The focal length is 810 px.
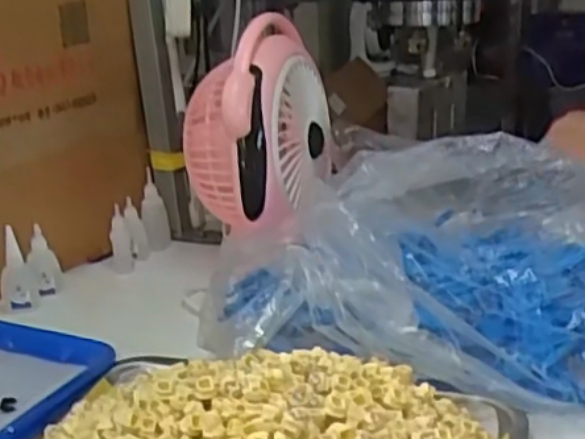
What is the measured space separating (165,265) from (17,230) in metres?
0.20

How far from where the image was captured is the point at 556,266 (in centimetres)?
73.2

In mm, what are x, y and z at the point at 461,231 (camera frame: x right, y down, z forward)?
(163, 11, 784)

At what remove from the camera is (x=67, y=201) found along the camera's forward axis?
93.0 centimetres

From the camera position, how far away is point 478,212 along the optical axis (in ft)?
2.59

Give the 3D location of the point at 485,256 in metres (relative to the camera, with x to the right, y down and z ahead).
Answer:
(0.177, 0.034, 0.743)

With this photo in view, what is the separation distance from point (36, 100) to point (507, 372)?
1.871 ft

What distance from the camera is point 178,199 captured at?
107.7 cm

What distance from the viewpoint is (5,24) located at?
870 mm

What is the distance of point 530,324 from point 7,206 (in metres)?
0.55

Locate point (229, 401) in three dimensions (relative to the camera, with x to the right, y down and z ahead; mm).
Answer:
(-40, 116, 517)

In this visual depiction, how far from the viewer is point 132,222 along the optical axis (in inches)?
38.97

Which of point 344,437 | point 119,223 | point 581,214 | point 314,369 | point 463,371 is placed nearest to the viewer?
point 344,437

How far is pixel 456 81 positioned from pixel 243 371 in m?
0.86

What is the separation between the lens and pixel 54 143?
35.92 inches

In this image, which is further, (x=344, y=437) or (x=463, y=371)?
(x=463, y=371)

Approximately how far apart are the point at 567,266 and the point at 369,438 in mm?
330

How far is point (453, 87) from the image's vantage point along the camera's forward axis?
1.28 m

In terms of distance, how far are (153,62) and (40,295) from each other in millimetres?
318

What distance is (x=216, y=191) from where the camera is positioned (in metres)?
0.90

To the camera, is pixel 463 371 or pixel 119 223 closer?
pixel 463 371

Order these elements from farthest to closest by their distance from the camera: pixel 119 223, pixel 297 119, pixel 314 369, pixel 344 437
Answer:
pixel 119 223 > pixel 297 119 > pixel 314 369 > pixel 344 437

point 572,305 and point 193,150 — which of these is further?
point 193,150
